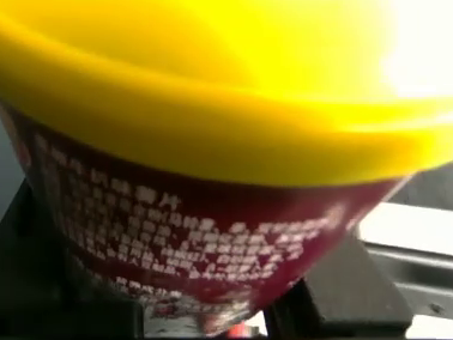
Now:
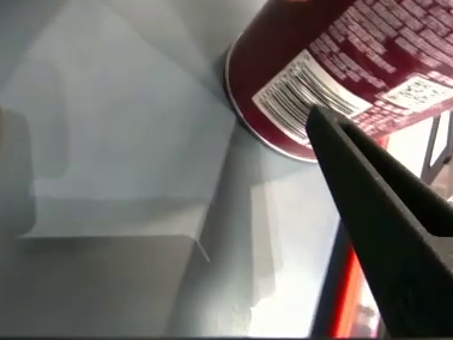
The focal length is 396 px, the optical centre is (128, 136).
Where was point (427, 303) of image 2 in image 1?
on the gripper
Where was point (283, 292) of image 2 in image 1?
out of view
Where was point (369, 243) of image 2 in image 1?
on the gripper
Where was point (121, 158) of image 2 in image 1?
out of view
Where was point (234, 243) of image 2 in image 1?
out of view
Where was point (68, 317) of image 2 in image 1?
out of view
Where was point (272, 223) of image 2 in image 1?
out of view
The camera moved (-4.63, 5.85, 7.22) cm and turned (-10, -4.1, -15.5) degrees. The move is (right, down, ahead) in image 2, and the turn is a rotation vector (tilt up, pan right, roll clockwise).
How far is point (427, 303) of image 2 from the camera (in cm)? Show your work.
Same point in image 1: it moves with the camera, so can't triangulate
Depth by eye ≈ 7.7 cm
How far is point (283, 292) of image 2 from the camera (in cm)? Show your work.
Same point in image 1: out of view, so can't triangulate
Depth by eye ≈ 13.6 cm
